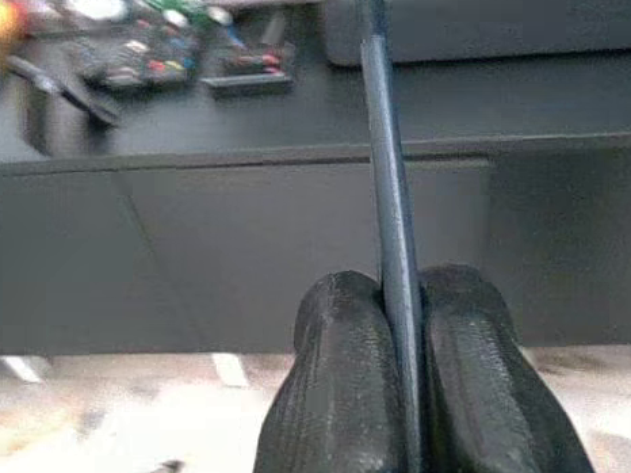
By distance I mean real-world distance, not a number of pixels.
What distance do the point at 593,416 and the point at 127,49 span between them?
87.1 centimetres

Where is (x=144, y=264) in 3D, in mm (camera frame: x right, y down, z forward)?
(-199, 34, 660)

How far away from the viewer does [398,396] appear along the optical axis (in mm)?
65

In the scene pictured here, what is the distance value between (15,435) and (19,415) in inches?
1.55

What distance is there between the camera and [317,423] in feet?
0.20

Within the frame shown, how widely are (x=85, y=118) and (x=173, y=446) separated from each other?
567 mm

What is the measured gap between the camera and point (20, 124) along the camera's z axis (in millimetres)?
622

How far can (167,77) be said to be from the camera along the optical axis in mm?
643

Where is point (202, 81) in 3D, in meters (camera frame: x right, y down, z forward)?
(-0.127, -0.175, 0.644)

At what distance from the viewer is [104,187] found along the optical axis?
22.83 inches

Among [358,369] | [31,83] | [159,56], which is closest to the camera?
[358,369]

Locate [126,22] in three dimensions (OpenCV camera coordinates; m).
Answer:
(-0.257, -0.292, 0.784)

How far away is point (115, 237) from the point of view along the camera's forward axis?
629 mm

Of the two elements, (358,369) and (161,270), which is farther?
(161,270)

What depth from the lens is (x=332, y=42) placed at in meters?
0.61

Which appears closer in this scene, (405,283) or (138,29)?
(405,283)

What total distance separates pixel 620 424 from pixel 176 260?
73.0cm

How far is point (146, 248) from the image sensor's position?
0.64 metres

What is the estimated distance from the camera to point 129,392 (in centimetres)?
100.8

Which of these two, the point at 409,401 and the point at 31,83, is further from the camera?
the point at 31,83

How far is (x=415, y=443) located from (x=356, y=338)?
0.58 inches

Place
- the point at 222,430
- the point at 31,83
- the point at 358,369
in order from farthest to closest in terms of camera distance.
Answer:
the point at 222,430, the point at 31,83, the point at 358,369

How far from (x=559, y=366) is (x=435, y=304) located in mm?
967
